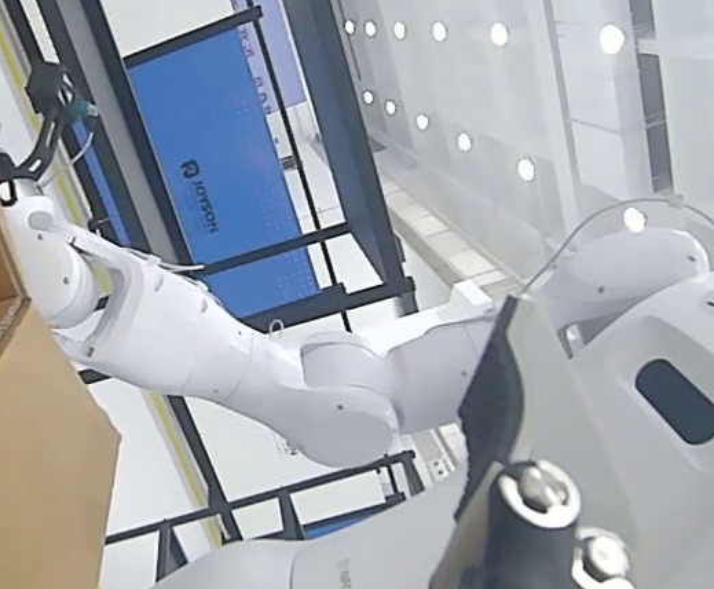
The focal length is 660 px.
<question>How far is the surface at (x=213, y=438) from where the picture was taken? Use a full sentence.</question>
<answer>The distance between the lens and the surface at (x=213, y=438) is 3590 mm.</answer>
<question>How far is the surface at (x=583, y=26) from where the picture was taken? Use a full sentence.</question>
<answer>The distance between the lens and the surface at (x=583, y=26) is 5823 mm.</answer>
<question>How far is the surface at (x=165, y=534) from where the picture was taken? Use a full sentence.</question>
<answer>The distance between the lens and the surface at (x=165, y=534) is 1664 mm.</answer>
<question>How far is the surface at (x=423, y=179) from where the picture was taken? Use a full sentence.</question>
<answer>The distance between the lens and the surface at (x=423, y=179) is 7455 mm.</answer>
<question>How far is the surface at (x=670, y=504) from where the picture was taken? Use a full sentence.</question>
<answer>The distance between the lens and the surface at (x=670, y=504) is 374 mm.</answer>
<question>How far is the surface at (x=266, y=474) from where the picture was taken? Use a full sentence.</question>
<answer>The distance between the lens and the surface at (x=266, y=474) is 3722 mm.</answer>
